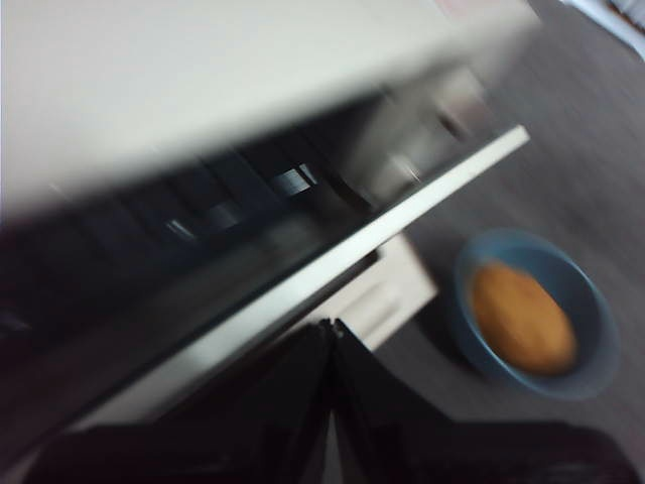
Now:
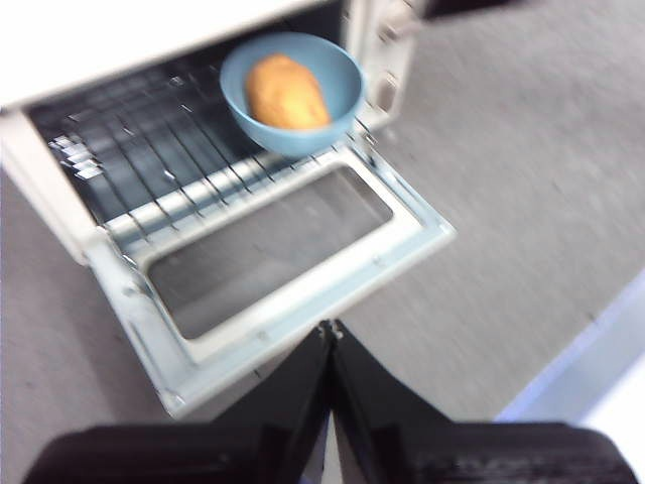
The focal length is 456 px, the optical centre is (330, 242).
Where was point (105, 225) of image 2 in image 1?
out of view
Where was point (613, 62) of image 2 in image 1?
[621, 130]
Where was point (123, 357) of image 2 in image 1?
out of view
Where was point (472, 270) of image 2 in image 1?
hidden
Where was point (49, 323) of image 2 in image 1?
out of view
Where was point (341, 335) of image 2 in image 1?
on the gripper
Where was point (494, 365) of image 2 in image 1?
out of view
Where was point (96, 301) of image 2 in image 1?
out of view
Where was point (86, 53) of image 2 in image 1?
out of view
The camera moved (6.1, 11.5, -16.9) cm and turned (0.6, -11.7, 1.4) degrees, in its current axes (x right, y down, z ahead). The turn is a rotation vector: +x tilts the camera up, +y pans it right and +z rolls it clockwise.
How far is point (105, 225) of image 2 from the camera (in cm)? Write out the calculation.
Same point in image 1: out of view, so can't triangulate
Depth by eye ~ 38.6 cm
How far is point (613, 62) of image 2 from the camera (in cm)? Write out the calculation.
Same point in image 1: (621, 130)
Lens distortion: small
With the camera's turn undone = (621, 130) rotated by (-0.6, 11.7, -1.4) degrees = (769, 106)
Disparity in x = 769 - 613 = 156 px
Pixels from centre = 769 - 330 = 439 px
Depth = (focal length * move right - pixels from centre * move ahead) / disparity = (456 * 6.1 - 439 * (-16.9)) / 156 = (2781.6 - (-7419.1)) / 156 = 10200.7 / 156 = 65.4 cm
